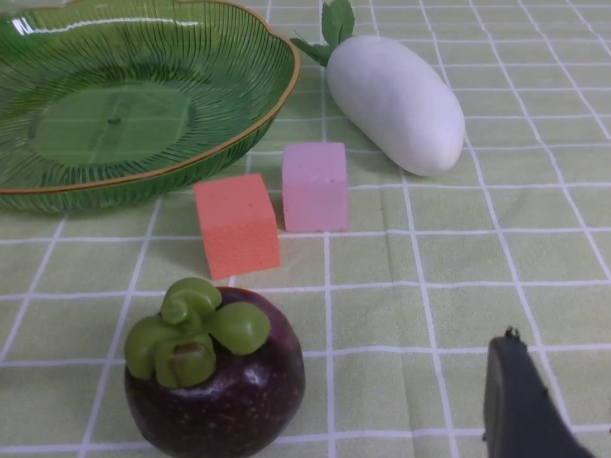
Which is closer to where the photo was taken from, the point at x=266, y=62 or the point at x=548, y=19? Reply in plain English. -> Should be the point at x=266, y=62.
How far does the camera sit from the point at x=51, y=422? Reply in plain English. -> About 24.0 cm from the camera.
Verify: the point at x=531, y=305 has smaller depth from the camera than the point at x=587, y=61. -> Yep.
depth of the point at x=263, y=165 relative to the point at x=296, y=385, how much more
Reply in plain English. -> 15.0 cm behind.
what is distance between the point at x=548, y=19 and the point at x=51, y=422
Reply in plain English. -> 49.1 cm
